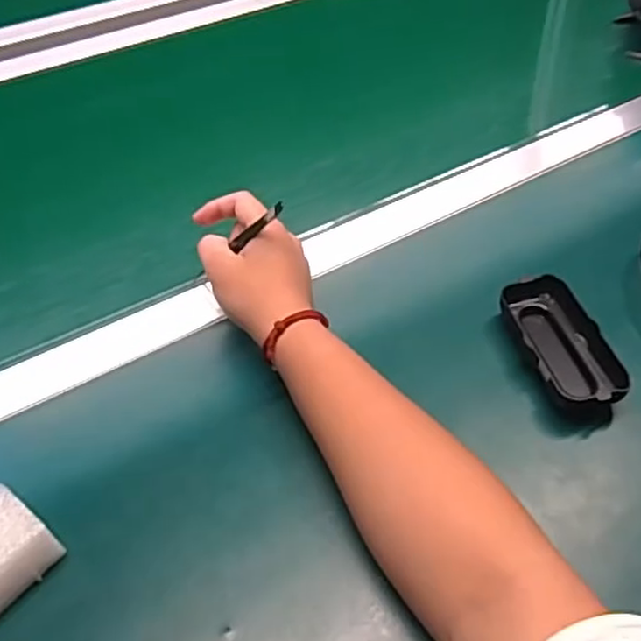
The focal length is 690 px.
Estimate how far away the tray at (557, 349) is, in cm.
48.5
